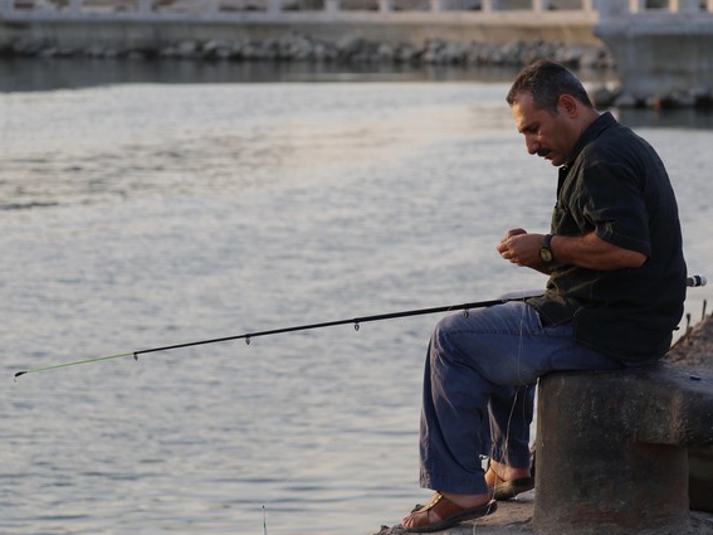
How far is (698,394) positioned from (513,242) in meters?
0.75

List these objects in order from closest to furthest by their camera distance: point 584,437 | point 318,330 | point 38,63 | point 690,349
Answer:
point 584,437 → point 690,349 → point 318,330 → point 38,63

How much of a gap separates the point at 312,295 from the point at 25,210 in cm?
761

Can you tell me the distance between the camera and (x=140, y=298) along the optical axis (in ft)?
51.8

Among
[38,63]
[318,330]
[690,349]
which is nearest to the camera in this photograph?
[690,349]

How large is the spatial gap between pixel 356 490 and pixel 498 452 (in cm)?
277

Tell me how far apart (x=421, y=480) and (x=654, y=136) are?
90.8 feet

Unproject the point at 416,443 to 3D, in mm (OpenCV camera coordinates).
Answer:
(334, 974, 10286)

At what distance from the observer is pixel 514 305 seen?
5.99 m

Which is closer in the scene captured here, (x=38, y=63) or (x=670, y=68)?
(x=670, y=68)

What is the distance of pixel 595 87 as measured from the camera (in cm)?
4464

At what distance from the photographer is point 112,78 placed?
2289 inches

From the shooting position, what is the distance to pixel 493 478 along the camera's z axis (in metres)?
6.66

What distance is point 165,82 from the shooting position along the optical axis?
55.5m

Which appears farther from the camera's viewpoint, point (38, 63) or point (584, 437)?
point (38, 63)

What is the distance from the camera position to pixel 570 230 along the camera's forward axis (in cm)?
584

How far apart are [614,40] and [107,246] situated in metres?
22.0

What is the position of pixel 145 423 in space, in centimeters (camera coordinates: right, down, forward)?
(-126, 93, 1108)

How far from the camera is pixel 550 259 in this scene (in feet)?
19.0

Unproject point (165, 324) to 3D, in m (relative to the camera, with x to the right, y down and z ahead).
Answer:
(-1.49, 0.44, 14.46)

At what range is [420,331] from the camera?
14.2m

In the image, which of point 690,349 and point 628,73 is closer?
point 690,349

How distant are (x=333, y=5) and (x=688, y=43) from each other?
38.0 metres
